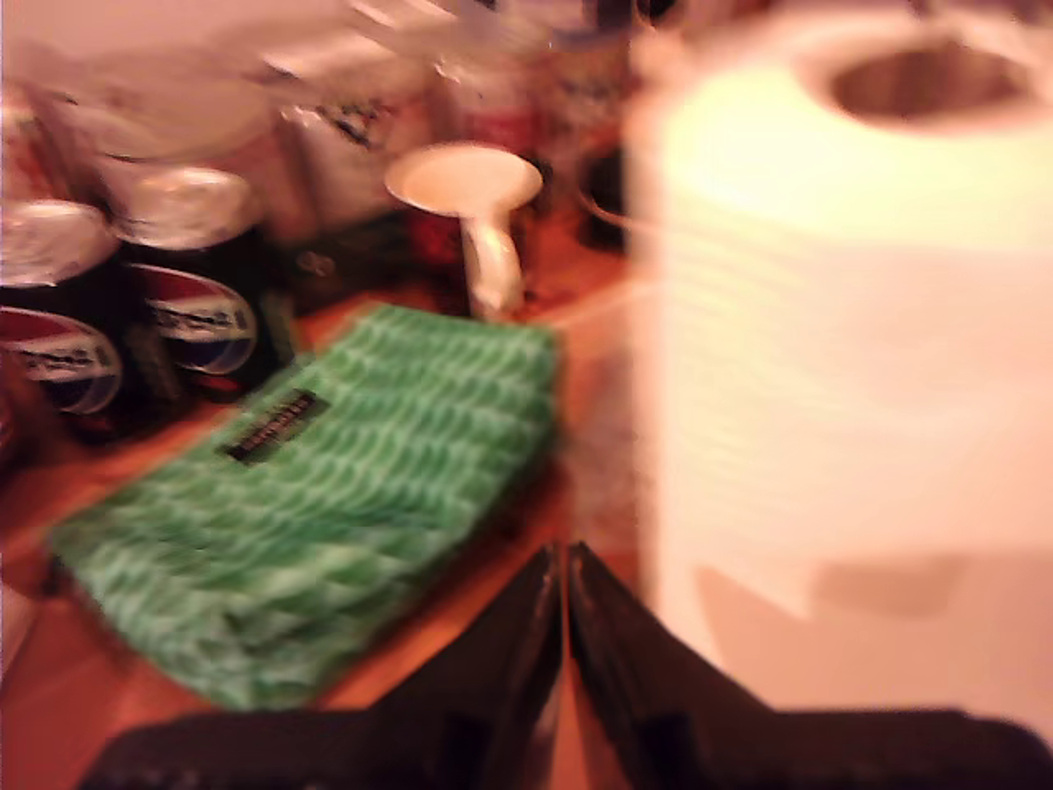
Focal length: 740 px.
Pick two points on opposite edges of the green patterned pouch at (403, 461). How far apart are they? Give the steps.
Physical size ≈ 20.9 cm
Edge pixels: (133, 648), (557, 355)
Apparent size = √((557 - 133)² + (648 - 355)²) = 515 px
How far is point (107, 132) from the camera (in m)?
0.401
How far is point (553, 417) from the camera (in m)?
0.346
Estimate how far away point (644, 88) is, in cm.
74.8
